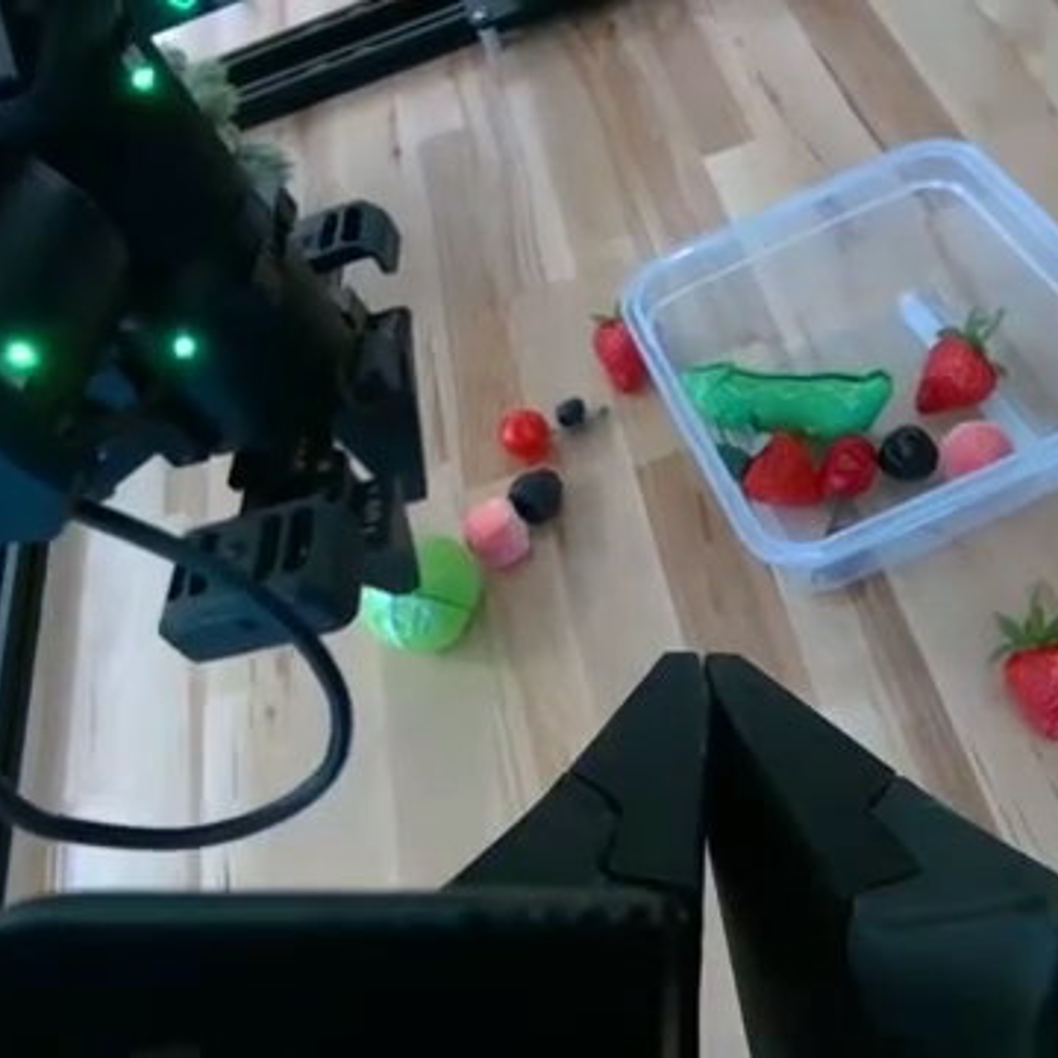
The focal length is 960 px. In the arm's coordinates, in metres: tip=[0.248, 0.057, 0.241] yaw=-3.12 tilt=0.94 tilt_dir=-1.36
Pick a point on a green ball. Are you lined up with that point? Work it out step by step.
Green ball: pixel (418, 621)
Going straight down, the gripper lands at: (854, 987)
Error right in the image: about -0.163 m
Error up in the image: about 0.145 m
Image right, in the arm's axes = (cos(yaw), sin(yaw)) = (cos(-3.12), sin(-3.12)) = (-1.000, -0.022)
Image up, in the arm's axes = (-sin(yaw), cos(yaw)) = (0.022, -1.000)
Move = error right * image right + error up * image up = -0.163 * (-1.000, -0.022) + 0.145 * (0.022, -1.000) = (0.166, -0.141) m
New position = tip + move = (0.248, 0.057) + (0.166, -0.141) = (0.414, -0.084) m
Distance to move = sqrt(0.166^2 + (-0.141)^2) = 0.218 m
Lined up (within 0.02 m)? 0.218 >= 0.02, so no
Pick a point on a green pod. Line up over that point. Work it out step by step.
Green pod: pixel (821, 407)
Going straight down, the gripper lands at: (854, 987)
Error right in the image: about 0.016 m (measured in the arm's xy plane; from this camera angle, the point appears left of the landing spot)
Error up in the image: about 0.227 m
Image right, in the arm's axes = (cos(yaw), sin(yaw)) = (cos(-3.12), sin(-3.12)) = (-1.000, -0.022)
Image up, in the arm's axes = (-sin(yaw), cos(yaw)) = (0.022, -1.000)
Move = error right * image right + error up * image up = 0.016 * (-1.000, -0.022) + 0.227 * (0.022, -1.000) = (-0.011, -0.227) m
New position = tip + move = (0.248, 0.057) + (-0.011, -0.227) = (0.237, -0.170) m
Distance to move = sqrt((-0.011)^2 + (-0.227)^2) = 0.227 m
Lined up before moving (within 0.02 m)? 0.227 >= 0.02, so no
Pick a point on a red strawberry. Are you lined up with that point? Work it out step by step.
Red strawberry: pixel (612, 342)
Going straight down, the gripper lands at: (854, 987)
Error right in the image: about -0.078 m
Error up in the image: about 0.283 m
Image right, in the arm's axes = (cos(yaw), sin(yaw)) = (cos(-3.12), sin(-3.12)) = (-1.000, -0.022)
Image up, in the arm's axes = (-sin(yaw), cos(yaw)) = (0.022, -1.000)
Move = error right * image right + error up * image up = -0.078 * (-1.000, -0.022) + 0.283 * (0.022, -1.000) = (0.084, -0.281) m
New position = tip + move = (0.248, 0.057) + (0.084, -0.281) = (0.332, -0.224) m
Distance to move = sqrt(0.084^2 + (-0.281)^2) = 0.293 m
Lined up (within 0.02 m)? 0.293 >= 0.02, so no
